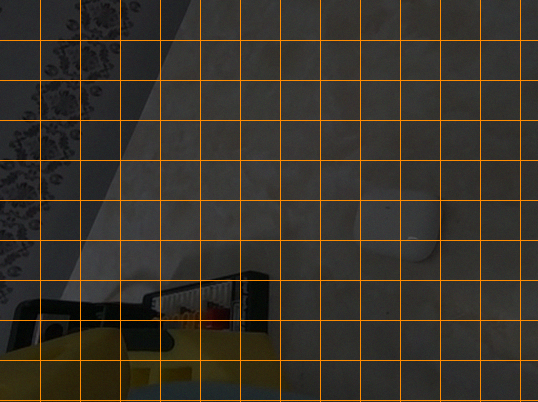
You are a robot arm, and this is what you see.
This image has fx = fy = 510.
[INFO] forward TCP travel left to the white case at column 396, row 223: 20.0 cm
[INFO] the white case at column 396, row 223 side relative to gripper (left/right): Right
